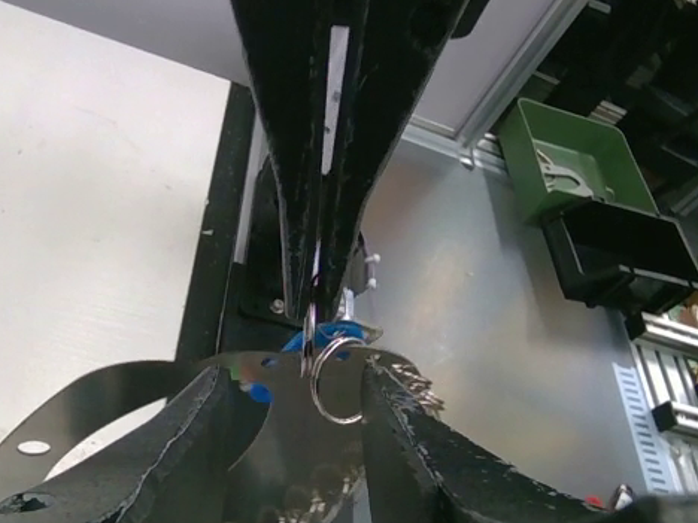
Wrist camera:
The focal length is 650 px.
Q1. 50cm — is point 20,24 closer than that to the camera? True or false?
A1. false

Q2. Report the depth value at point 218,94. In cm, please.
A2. 76.4cm

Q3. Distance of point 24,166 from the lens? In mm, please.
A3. 583mm

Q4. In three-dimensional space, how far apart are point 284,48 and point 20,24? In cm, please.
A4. 70.8cm

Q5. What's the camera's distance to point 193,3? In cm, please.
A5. 76.7cm

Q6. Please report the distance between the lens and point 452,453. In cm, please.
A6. 9.2cm

